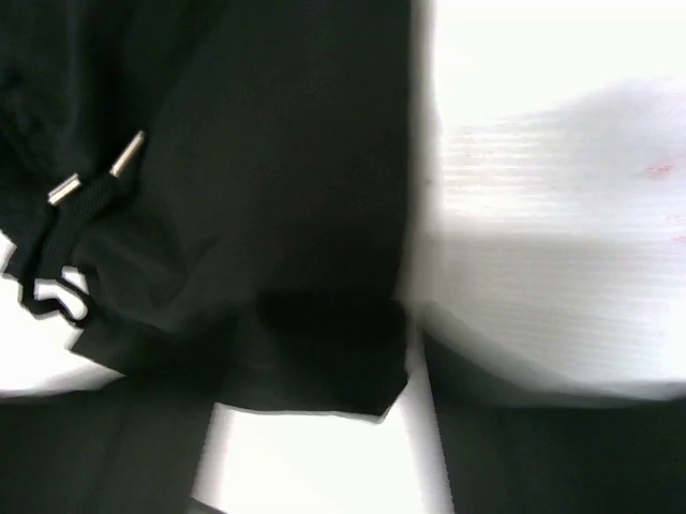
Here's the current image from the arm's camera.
* **the spot at pixel (485, 384) distance to camera:** 78 mm.
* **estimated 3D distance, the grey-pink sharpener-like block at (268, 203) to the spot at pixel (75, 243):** Not visible.
* **shorts (x, y):** (311, 321)
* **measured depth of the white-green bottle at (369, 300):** No white-green bottle in this image.
